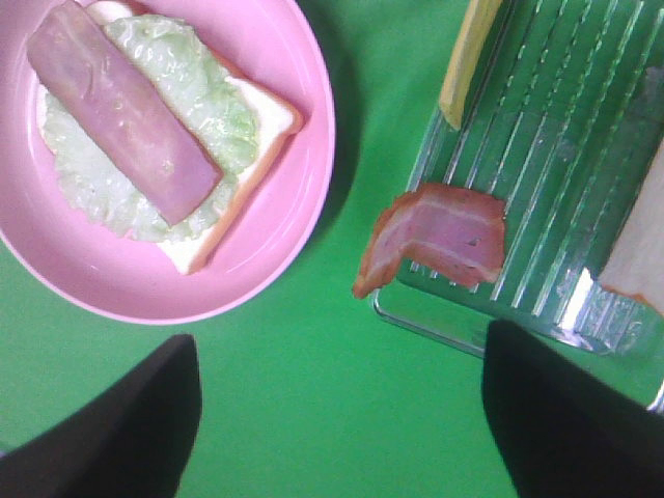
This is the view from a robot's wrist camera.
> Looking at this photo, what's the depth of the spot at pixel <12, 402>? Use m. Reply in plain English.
Looks like 0.346 metres.
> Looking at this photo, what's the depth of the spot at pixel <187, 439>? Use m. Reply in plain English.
Looks like 0.111 metres.
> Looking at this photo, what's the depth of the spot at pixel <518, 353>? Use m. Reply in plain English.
Looks like 0.101 metres.
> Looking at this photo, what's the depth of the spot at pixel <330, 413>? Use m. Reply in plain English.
Looks like 0.304 metres.
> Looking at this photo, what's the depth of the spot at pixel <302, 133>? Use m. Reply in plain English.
Looks like 0.279 metres.
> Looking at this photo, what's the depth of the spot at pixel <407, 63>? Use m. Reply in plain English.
Looks like 0.269 metres.
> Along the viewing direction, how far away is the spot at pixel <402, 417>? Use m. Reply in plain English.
0.296 metres.
